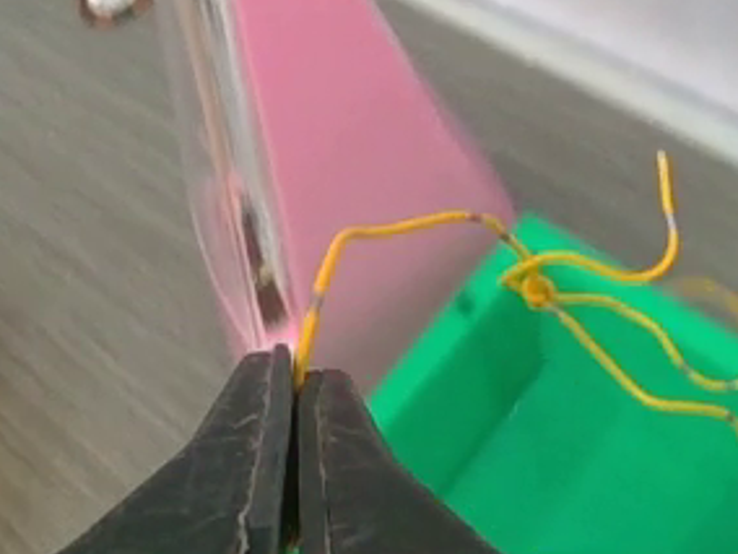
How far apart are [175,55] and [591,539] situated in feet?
0.657

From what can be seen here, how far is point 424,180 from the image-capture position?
319 mm

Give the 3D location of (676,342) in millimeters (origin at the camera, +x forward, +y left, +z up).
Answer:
(317, -85, -18)

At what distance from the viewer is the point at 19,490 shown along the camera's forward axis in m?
0.412

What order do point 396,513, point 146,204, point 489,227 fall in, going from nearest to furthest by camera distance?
point 396,513 → point 489,227 → point 146,204

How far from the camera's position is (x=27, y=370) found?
0.438 meters

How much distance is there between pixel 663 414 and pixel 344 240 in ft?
0.424

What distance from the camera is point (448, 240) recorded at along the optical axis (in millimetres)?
341

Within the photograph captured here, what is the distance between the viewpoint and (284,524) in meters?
0.099

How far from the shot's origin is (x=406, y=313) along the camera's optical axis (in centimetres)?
35.7

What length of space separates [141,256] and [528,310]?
0.574 feet

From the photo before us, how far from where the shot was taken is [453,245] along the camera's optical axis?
0.344 m

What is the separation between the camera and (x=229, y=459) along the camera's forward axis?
0.344 feet

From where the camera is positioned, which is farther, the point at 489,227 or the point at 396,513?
the point at 489,227

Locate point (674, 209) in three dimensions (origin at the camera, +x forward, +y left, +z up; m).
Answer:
(0.426, -0.114, 0.026)

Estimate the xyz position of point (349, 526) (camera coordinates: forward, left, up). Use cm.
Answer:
(8.9, 0.2, -2.0)

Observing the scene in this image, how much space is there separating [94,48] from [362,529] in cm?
47.0

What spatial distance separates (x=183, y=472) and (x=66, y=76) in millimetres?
447

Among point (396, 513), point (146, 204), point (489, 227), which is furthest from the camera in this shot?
point (146, 204)

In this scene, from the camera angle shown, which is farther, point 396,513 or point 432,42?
point 432,42

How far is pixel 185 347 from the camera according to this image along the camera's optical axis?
43.1 centimetres

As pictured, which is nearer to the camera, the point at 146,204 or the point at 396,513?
the point at 396,513

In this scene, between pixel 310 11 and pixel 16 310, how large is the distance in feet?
0.792
